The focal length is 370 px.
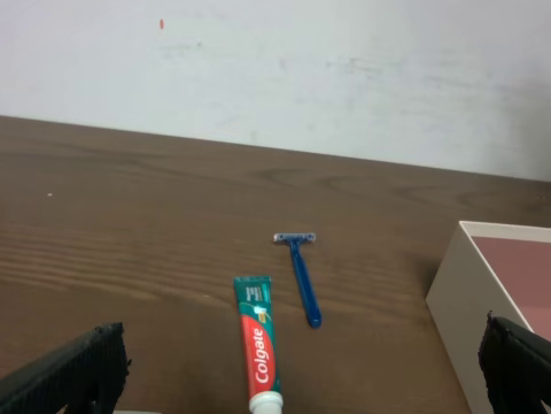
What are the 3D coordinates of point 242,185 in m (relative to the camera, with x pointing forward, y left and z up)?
(0.504, 0.043, 0.028)

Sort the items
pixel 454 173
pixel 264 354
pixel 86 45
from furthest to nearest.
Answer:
1. pixel 454 173
2. pixel 86 45
3. pixel 264 354

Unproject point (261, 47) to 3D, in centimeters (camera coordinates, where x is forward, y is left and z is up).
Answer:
(53.9, 2.0, 22.9)

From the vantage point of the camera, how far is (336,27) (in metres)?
0.516

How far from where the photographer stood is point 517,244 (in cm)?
30.8

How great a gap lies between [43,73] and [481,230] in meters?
0.637

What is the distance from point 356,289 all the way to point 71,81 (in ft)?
1.736

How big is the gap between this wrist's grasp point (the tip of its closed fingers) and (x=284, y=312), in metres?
0.233

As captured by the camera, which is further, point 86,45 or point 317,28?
point 86,45

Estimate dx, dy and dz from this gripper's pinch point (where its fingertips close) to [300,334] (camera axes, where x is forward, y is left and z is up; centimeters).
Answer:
(20.8, -1.6, -7.0)

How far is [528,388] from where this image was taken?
0.211ft

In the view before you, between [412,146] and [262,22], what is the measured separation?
0.302 meters

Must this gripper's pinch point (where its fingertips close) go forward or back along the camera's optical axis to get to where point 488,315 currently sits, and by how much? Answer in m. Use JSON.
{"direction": "forward", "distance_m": 0.143}

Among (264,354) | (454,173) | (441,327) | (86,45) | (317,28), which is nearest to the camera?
(264,354)

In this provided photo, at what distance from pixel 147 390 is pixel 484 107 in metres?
0.582

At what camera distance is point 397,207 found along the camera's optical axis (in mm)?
493

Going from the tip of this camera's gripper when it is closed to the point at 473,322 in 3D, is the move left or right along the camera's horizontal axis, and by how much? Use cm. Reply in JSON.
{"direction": "right", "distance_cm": 13.7}

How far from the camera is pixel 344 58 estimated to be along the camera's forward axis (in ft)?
1.763

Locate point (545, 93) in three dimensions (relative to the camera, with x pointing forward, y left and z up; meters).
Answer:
(0.539, -0.412, 0.172)

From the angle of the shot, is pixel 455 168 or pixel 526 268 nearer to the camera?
pixel 526 268

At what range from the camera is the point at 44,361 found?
73 millimetres

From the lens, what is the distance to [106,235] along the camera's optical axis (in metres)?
0.392

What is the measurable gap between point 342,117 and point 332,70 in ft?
0.245

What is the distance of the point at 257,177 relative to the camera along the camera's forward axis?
0.527 m

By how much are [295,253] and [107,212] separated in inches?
8.54

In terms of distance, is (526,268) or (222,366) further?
(526,268)

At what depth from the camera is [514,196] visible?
55.6 cm
